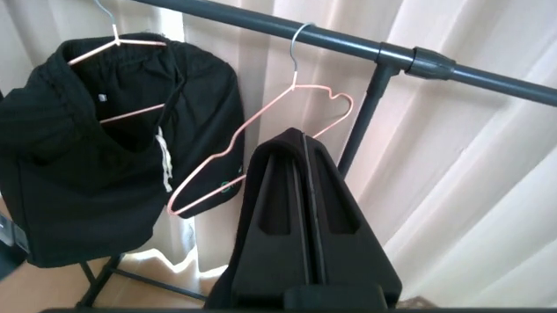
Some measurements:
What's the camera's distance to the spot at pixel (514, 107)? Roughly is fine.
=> The camera is 54 centimetres from the spot at pixel (514, 107).
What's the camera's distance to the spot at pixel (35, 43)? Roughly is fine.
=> The camera is 71 centimetres from the spot at pixel (35, 43).
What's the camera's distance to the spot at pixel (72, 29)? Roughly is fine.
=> The camera is 62 centimetres from the spot at pixel (72, 29).
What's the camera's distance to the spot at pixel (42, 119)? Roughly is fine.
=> The camera is 42 centimetres from the spot at pixel (42, 119).
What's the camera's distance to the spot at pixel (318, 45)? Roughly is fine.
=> The camera is 36 centimetres from the spot at pixel (318, 45).
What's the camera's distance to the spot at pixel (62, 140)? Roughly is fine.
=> The camera is 44 centimetres from the spot at pixel (62, 140).
